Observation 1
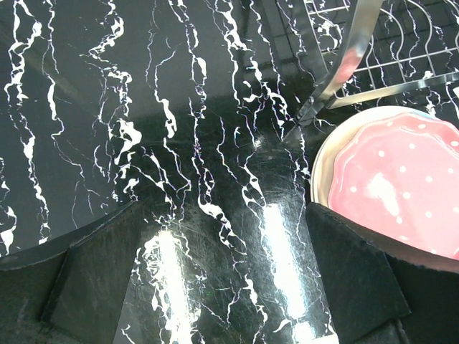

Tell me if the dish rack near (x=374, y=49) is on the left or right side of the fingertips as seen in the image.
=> right
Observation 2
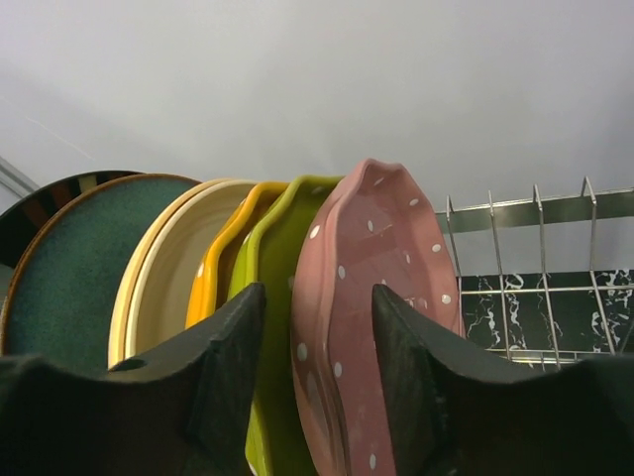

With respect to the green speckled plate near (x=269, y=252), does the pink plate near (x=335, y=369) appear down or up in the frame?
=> down
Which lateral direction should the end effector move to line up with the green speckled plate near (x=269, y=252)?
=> left
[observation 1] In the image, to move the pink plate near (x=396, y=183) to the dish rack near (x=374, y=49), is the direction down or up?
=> up
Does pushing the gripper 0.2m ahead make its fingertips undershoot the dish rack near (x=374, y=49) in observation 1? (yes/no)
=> yes
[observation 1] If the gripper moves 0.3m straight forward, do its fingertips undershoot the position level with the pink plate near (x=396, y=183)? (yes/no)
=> no
